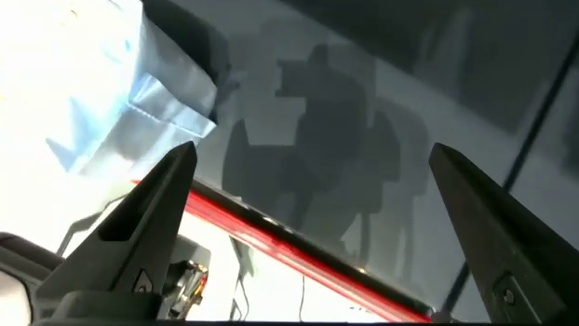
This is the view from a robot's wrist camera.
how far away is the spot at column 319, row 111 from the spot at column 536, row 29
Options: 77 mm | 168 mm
168 mm
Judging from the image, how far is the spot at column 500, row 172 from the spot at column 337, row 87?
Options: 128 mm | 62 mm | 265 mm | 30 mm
128 mm
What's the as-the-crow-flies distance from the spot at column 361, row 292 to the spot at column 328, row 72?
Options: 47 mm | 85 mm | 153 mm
153 mm
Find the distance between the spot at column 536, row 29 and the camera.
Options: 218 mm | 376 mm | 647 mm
218 mm
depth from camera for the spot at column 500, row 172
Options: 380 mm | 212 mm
212 mm
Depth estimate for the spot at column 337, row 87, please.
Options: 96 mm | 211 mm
211 mm
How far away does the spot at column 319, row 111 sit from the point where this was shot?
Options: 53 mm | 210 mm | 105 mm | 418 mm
210 mm
